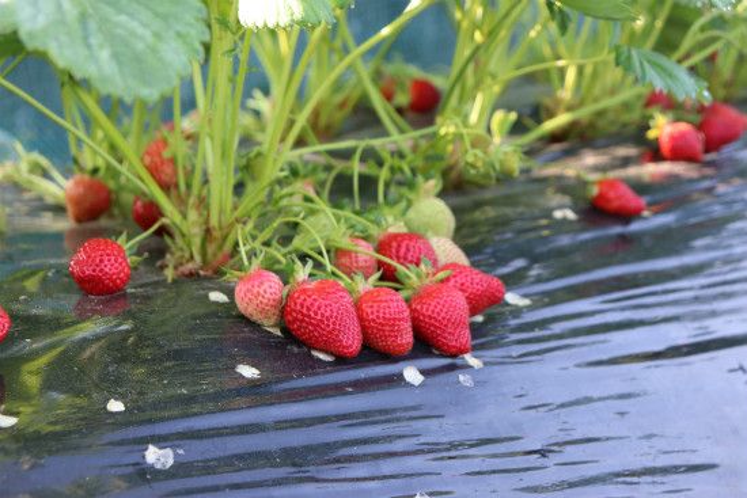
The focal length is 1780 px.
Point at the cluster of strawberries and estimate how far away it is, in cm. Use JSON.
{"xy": [378, 303], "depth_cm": 77.0}
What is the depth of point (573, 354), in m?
0.803
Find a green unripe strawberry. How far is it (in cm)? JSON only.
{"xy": [431, 217], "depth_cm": 89.3}
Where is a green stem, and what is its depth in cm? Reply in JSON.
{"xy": [132, 160], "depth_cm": 83.8}
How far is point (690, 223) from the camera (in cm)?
97.6
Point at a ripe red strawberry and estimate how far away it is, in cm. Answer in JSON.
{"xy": [323, 318], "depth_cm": 75.8}
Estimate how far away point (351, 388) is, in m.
0.751
